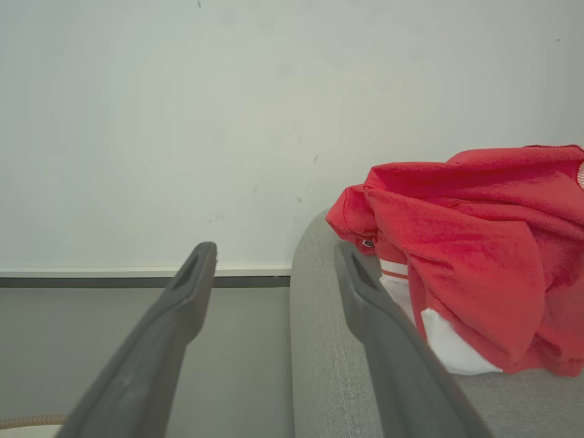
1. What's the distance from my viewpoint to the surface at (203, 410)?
19.3 in, roughly.
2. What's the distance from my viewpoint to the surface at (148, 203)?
23.5 in, roughly.
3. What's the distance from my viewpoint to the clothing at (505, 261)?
7.4 in, roughly.
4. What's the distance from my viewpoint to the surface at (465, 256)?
7.6 in, roughly.
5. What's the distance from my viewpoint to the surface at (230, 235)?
25.2 in, roughly.
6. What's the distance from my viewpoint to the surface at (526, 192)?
8.3 in, roughly.
